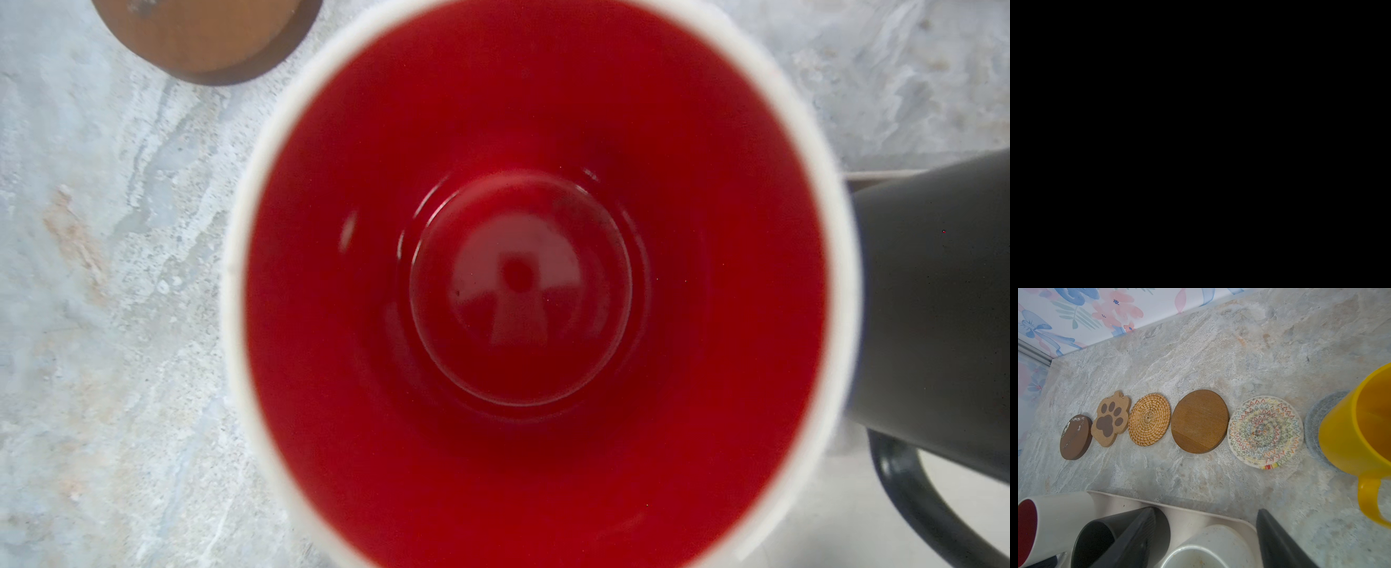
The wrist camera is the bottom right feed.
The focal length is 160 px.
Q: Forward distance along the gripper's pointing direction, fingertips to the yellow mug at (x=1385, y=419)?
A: about 3.9 in
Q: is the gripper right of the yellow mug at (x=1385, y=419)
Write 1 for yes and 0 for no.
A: 0
